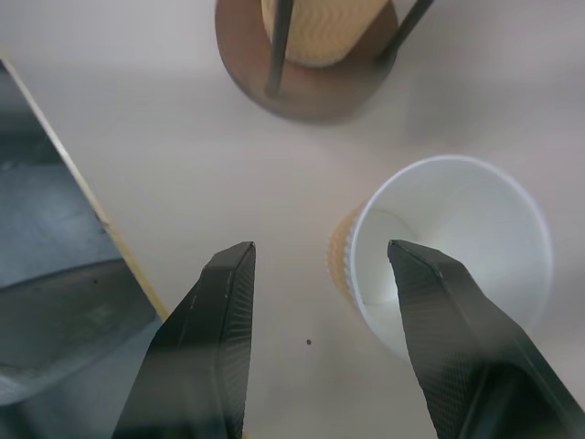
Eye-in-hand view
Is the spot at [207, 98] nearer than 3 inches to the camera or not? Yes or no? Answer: no
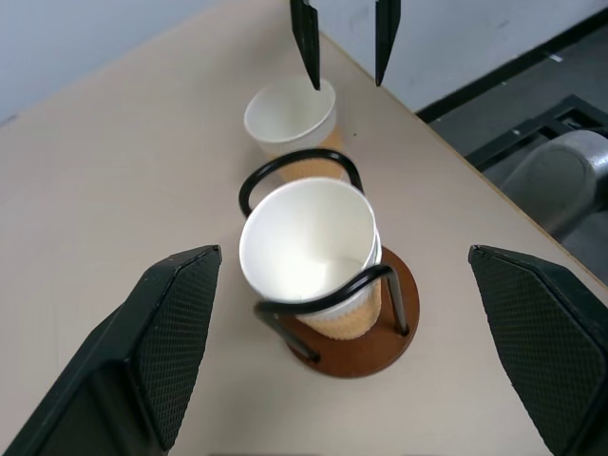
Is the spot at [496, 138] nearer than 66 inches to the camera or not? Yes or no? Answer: yes
